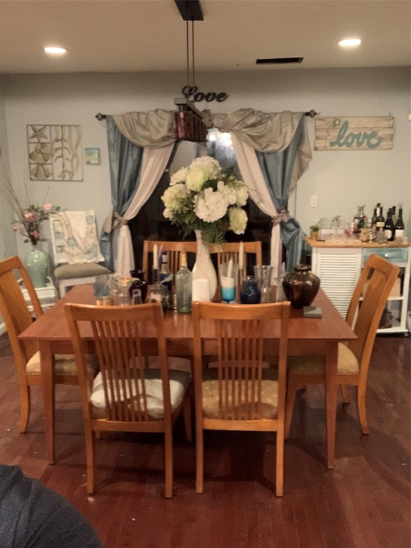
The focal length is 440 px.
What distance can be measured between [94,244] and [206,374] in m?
2.51

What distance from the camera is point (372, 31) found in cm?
287

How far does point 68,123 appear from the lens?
427 centimetres

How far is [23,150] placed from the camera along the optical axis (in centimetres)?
436

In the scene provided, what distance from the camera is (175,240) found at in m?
4.44

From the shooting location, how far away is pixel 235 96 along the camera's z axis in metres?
4.12

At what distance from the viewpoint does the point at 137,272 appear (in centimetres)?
248

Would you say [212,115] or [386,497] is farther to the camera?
[212,115]

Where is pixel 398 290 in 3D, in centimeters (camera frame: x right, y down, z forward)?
(169, 15, 389)

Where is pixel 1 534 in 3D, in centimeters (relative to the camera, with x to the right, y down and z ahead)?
(-38, 48, 83)

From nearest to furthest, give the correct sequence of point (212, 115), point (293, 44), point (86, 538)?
1. point (86, 538)
2. point (293, 44)
3. point (212, 115)

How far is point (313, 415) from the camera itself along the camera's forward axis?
8.85 feet

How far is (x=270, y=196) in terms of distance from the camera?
13.7 feet

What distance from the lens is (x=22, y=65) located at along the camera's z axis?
3.80 m

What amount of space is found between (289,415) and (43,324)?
1359 mm

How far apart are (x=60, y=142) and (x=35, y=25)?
1653mm

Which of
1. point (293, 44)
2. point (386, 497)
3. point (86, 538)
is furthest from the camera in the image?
point (293, 44)

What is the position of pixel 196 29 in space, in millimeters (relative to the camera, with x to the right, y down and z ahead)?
(-54, -1528, 2783)

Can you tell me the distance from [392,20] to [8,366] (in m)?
3.52

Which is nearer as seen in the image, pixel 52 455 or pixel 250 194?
pixel 52 455

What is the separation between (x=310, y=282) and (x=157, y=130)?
245 cm

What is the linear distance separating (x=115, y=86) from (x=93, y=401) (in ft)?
10.5
